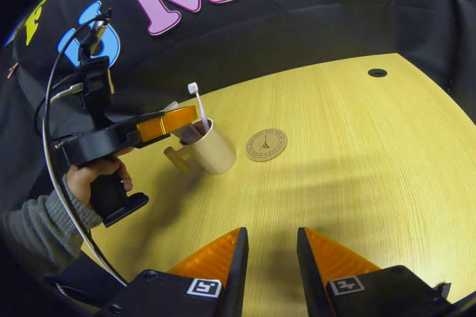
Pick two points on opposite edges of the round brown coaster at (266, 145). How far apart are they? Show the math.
Physical size ≈ 9.1 cm
Edges: (247, 155), (285, 134)
Size in pixels = √((285 − 247)² + (155 − 134)²) = 43 px
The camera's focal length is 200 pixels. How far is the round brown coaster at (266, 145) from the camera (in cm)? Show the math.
Depth = focal length × physical size ÷ size in pixels = 200 × 9.1 ÷ 43 = 42.3 cm
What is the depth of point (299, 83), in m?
0.531
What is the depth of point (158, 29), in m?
0.419
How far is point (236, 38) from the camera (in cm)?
49.2
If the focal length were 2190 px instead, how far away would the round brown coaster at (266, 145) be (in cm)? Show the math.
Depth = focal length × physical size ÷ size in pixels = 2190 × 9.1 ÷ 43 = 463.5 cm
